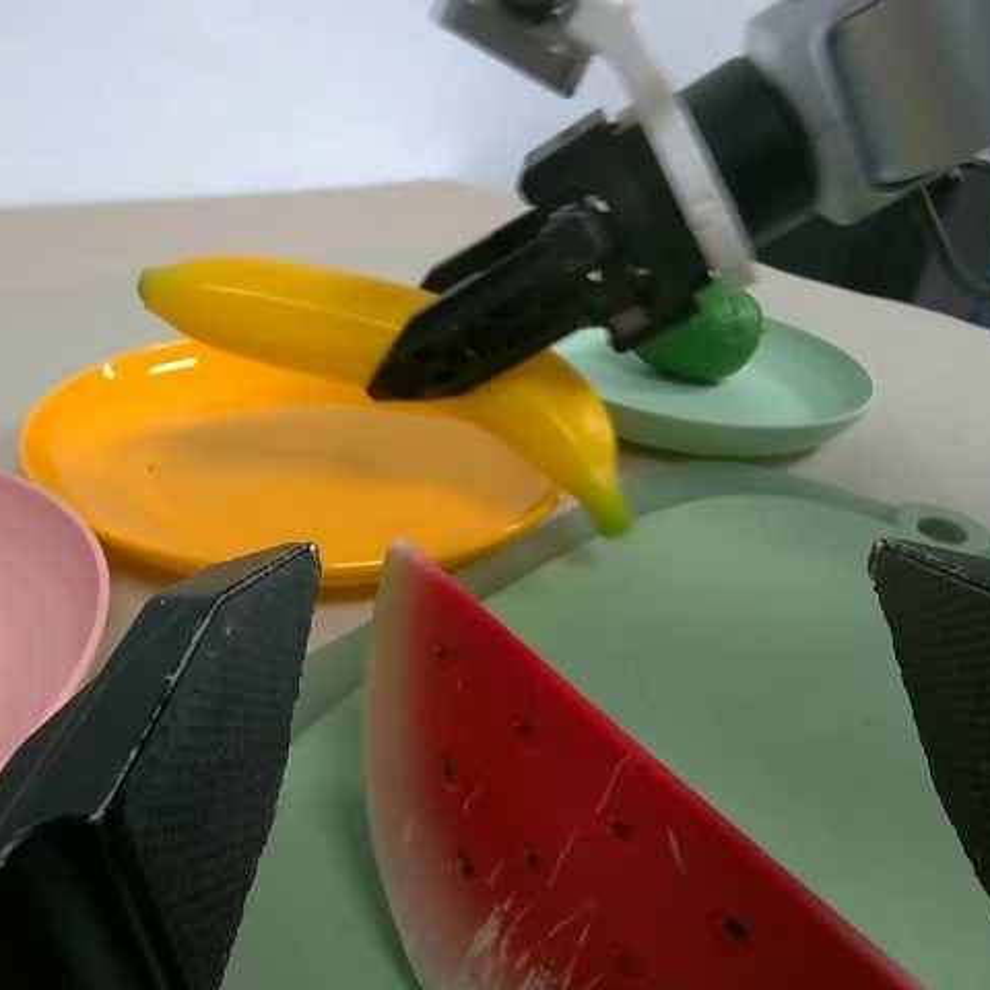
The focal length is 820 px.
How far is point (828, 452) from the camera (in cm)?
38.6
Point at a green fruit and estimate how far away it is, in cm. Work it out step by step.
Pixel: (700, 351)
Endpoints: (668, 377), (754, 300)
Apparent size = sqrt((754 - 668)^2 + (377 - 300)^2) = 115 px
Physical size ≈ 5.6 cm
Depth = focal length * physical size / apparent size = 820 * 5.6 / 115 = 39.9 cm
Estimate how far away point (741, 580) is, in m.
0.279
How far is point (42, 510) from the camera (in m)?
0.222
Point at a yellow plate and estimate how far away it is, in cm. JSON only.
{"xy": [201, 454], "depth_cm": 30.8}
